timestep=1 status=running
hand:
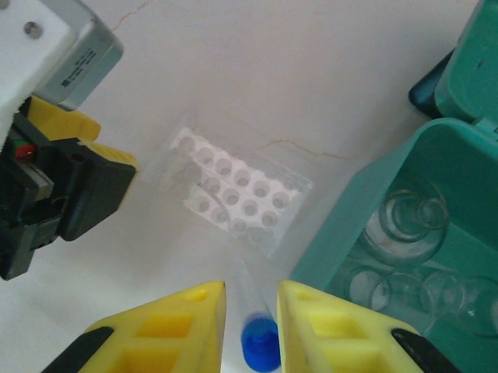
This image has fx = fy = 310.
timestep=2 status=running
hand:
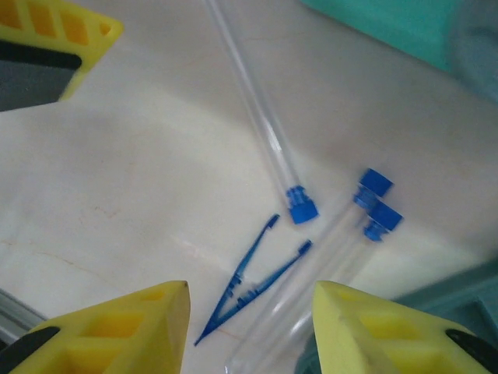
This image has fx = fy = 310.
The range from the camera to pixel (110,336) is 0.073 m.
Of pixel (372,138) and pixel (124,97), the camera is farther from pixel (124,97).
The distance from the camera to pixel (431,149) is 0.167 m.
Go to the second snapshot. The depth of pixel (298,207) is 0.183 m.
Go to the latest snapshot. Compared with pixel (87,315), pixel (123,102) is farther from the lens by 0.142 m.
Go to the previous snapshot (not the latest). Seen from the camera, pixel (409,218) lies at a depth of 0.224 m.
